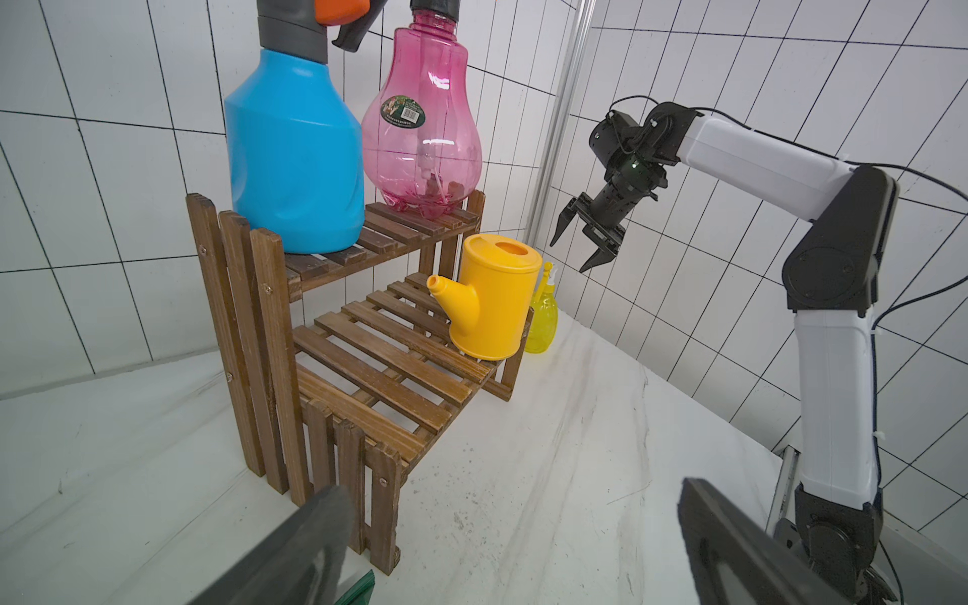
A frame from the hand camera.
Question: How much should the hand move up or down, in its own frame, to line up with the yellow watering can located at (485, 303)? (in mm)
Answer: Shift 85mm down.

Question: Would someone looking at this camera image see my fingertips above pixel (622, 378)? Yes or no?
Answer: No.

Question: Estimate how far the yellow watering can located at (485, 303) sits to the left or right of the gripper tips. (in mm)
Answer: About 16mm to the left, I think.

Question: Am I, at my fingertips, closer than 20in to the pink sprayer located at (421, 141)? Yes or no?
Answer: yes

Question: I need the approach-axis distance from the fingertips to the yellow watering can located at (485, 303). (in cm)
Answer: 27.8cm from the fingertips.

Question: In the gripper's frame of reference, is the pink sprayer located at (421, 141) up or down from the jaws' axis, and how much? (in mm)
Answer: It's 69mm up in the gripper's frame.

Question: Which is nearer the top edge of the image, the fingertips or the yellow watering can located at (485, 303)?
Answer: The yellow watering can located at (485, 303) is closer to the top edge than the fingertips.

